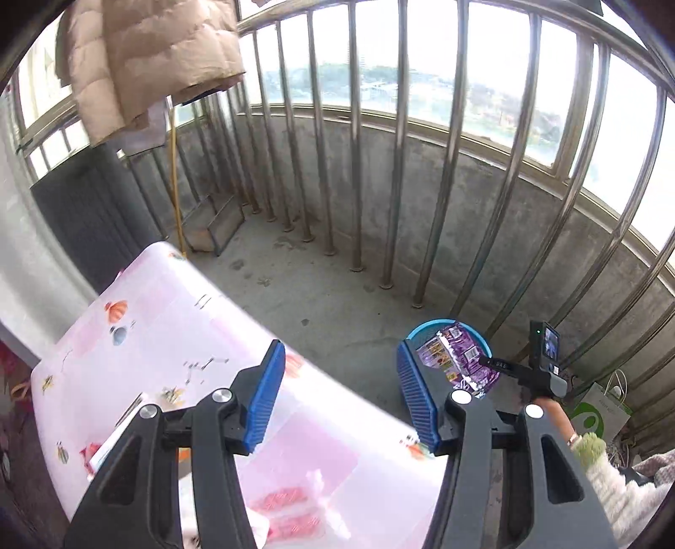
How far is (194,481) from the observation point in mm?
42

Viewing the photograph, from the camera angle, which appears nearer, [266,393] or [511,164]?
[266,393]

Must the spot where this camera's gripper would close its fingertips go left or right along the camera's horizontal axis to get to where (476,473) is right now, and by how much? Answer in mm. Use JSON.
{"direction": "right", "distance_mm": 35}

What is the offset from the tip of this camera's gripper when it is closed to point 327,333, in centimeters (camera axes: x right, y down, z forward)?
(-3.4, 14.0, 75.7)

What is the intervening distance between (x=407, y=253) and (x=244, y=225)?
0.904 meters

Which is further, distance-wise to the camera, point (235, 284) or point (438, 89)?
point (235, 284)

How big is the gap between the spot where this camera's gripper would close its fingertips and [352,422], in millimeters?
173

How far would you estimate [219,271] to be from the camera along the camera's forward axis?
3.692 feet

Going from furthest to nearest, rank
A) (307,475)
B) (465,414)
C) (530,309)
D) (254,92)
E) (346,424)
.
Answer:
(254,92) → (530,309) → (346,424) → (307,475) → (465,414)

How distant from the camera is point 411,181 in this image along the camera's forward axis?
0.776 meters

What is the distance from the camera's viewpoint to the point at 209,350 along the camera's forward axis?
322mm

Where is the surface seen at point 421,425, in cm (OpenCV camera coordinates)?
(3.0, 5.0, 7.9)

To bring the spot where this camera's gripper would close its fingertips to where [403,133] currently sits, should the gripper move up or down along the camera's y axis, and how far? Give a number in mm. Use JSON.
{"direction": "up", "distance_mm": 431}

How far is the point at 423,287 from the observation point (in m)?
0.892

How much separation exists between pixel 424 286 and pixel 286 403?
0.723m

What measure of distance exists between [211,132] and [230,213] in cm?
57.6

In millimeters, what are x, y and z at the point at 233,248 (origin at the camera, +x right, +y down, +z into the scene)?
(-532, -180, 1237)

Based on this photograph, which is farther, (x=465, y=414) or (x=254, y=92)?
(x=254, y=92)

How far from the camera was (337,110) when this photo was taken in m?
0.714

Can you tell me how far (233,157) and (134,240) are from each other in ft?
2.532

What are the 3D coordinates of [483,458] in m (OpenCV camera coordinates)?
(0.039, 0.046, 0.049)

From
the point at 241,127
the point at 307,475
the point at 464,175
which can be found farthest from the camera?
the point at 241,127

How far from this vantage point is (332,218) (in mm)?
1103

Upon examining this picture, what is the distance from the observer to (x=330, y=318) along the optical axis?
0.932 metres

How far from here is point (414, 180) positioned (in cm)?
76.4

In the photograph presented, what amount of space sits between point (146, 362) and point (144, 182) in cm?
135.0

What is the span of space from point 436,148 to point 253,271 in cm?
88.0
